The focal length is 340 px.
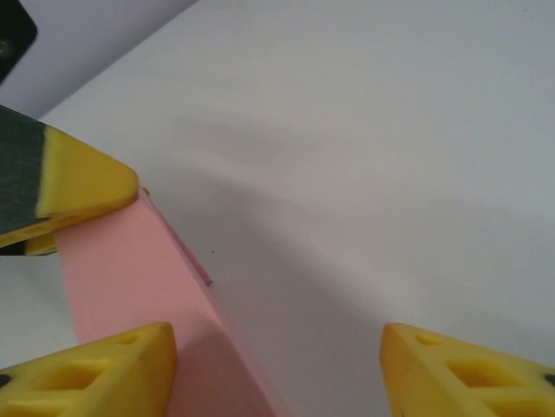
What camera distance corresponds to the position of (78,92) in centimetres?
57.3

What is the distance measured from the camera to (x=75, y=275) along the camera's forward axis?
0.418 feet

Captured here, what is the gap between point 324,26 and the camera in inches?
17.04

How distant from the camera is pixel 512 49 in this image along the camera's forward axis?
289 mm

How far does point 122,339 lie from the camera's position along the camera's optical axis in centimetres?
7.9

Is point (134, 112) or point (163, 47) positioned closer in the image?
point (134, 112)

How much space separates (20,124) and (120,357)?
104mm

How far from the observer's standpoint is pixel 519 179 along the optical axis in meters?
0.209

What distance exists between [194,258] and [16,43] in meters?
0.157

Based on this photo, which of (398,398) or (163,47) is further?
(163,47)

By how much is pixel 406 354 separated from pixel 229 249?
0.589ft

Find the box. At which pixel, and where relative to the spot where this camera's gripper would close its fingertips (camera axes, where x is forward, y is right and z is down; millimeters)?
(121, 261), offset (34, -60, -16)

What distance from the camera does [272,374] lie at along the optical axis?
177 mm

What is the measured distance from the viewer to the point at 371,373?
16.2 cm

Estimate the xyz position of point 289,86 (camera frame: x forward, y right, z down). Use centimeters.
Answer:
(36.6, 1.1, -13.2)

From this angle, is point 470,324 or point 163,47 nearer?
point 470,324

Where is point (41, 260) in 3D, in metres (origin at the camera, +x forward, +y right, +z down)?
(0.308, -0.218, 0.047)

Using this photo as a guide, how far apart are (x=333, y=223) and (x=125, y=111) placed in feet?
1.201
